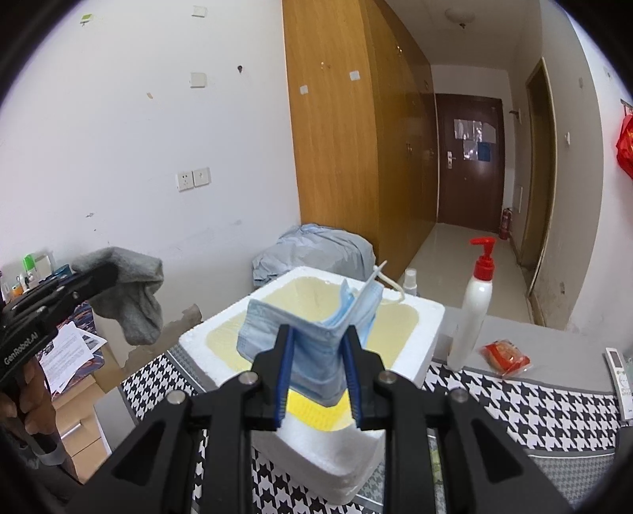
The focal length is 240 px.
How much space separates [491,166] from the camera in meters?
2.58

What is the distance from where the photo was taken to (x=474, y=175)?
9.212ft

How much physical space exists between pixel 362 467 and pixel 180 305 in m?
1.22

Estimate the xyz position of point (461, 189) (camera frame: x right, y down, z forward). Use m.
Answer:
(2.153, -1.183, 3.025)

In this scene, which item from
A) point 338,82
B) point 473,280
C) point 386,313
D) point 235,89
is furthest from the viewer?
point 338,82

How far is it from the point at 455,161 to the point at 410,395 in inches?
150.75

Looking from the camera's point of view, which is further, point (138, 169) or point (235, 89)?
point (235, 89)

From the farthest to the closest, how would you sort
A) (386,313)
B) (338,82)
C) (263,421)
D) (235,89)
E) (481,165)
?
1. (481,165)
2. (338,82)
3. (235,89)
4. (386,313)
5. (263,421)

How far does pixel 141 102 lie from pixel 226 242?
34.49 inches

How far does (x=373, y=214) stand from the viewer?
138.8 centimetres

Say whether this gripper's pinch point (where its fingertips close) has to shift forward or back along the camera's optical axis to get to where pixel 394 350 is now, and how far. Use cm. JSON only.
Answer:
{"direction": "forward", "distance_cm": 10.0}

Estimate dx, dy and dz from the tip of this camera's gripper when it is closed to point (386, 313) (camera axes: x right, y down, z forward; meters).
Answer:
(0.066, 0.007, 0.098)

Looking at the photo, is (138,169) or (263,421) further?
(138,169)

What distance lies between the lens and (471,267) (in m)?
2.11

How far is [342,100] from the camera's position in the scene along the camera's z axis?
1160mm

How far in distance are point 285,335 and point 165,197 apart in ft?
3.61

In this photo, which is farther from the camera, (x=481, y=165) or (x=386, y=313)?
(x=481, y=165)

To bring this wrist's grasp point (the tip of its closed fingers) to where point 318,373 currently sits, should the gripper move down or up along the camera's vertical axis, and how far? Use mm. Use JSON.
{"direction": "down", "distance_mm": 18}

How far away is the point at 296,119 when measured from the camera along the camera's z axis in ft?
4.53

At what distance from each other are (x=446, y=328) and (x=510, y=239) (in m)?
3.33

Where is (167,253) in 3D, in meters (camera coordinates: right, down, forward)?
(-0.697, -0.074, 0.978)

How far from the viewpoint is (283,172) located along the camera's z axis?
147.2 cm

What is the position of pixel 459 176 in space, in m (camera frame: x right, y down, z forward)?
(2.106, -1.373, 2.959)

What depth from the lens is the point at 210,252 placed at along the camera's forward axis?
3.865 feet

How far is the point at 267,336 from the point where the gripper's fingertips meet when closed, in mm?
35

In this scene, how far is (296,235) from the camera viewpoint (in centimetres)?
159.1

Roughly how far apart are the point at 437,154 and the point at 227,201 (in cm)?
322.1
